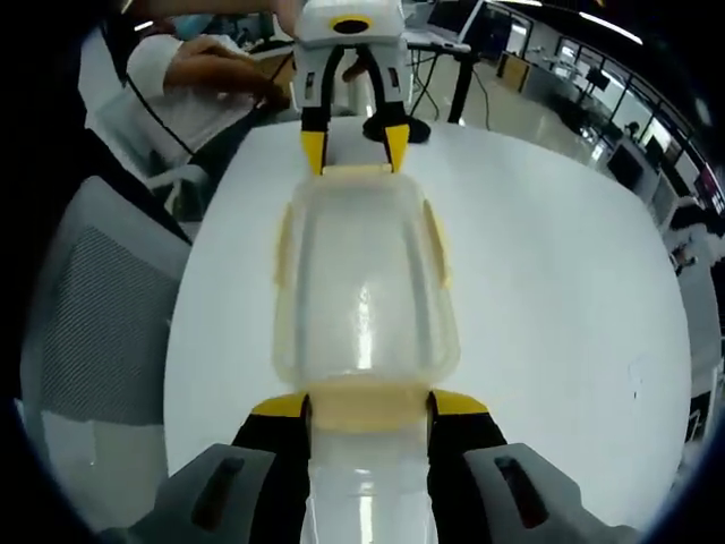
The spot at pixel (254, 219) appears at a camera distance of 24cm.
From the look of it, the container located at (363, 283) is 19cm from the camera.
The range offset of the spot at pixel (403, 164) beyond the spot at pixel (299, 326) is 12cm.
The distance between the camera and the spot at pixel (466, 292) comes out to 21cm.
